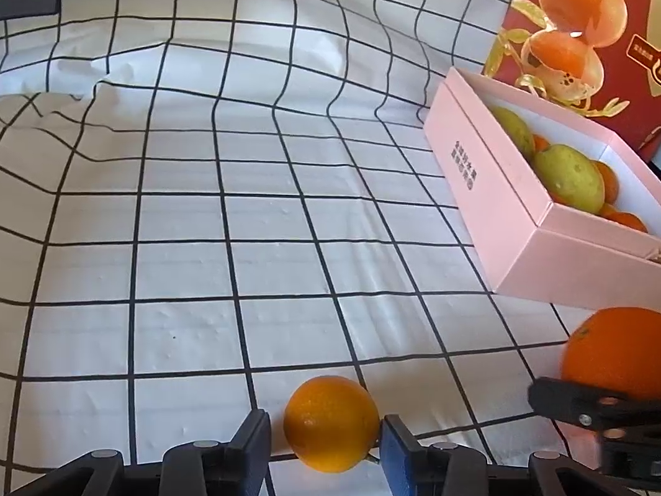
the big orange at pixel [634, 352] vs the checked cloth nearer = big orange
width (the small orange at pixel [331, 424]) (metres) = 0.03
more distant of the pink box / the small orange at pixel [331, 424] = pink box
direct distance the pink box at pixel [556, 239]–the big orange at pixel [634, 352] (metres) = 0.08
